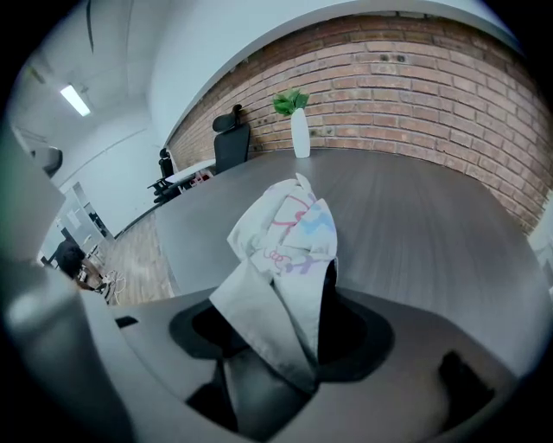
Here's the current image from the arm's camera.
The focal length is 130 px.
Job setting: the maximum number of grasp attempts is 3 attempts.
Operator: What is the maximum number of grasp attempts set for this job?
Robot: 3 attempts
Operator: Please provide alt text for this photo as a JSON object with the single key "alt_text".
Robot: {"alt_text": "Wide-angle wrist-camera view of a grey table in an office, with pale patterned fabric in front of the camera and a brick wall behind."}
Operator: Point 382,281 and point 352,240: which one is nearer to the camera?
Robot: Point 382,281.
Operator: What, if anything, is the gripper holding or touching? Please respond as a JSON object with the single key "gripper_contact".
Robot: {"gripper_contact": "a pale cloth-like item with pink, blue and purple markings"}
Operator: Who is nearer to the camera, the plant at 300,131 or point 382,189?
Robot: Point 382,189.
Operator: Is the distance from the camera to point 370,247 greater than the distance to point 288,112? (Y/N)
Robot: N.
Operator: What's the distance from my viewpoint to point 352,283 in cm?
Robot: 11.8 cm.
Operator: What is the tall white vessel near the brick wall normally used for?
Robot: Holding flowers or foliage
